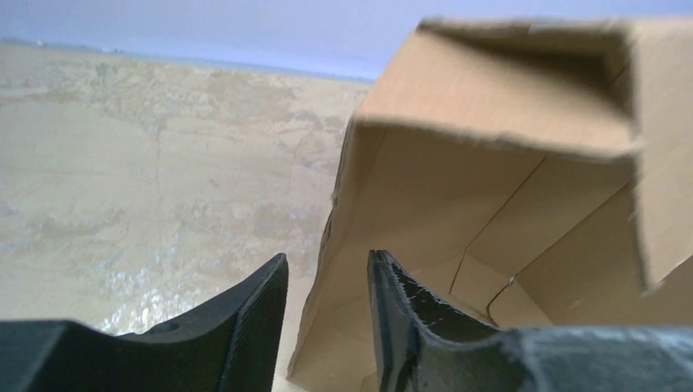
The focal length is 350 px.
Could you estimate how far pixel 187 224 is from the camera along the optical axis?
0.331 m

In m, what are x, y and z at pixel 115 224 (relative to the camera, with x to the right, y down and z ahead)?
(-0.213, 0.023, 0.313)

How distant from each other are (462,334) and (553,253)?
11.57 inches

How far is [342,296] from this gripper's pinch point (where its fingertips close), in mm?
165

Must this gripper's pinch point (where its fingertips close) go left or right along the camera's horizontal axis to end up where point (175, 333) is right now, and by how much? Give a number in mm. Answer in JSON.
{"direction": "left", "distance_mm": 28}

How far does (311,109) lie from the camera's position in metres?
0.460

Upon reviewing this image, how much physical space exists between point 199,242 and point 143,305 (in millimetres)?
69

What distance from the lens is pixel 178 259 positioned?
12.22 inches

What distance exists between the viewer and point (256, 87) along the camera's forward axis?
0.457 meters

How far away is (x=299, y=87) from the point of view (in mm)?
478

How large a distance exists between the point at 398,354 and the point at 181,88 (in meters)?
0.432

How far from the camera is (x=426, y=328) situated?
75mm

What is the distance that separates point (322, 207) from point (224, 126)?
152 millimetres

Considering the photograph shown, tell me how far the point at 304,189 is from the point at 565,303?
0.907 ft

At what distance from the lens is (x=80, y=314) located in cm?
26.8

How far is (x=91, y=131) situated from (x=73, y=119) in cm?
2.6

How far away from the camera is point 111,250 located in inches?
11.82

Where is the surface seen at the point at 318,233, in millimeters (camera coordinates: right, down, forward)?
(-34, 36, 358)

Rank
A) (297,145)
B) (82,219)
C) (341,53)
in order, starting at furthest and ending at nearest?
(341,53), (297,145), (82,219)

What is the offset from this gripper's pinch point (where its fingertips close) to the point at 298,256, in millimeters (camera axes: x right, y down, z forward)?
(-44, 32, 192)

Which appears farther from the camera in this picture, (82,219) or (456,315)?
(82,219)

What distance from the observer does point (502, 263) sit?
35.9cm

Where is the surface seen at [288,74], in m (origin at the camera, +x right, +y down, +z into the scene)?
(-0.089, -0.174, 0.491)

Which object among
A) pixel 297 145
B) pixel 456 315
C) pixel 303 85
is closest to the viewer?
pixel 456 315

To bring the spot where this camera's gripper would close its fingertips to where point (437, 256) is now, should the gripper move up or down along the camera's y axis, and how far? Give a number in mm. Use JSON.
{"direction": "down", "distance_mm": 31}

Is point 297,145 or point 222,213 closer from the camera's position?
point 222,213

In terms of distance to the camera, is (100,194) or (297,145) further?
(297,145)
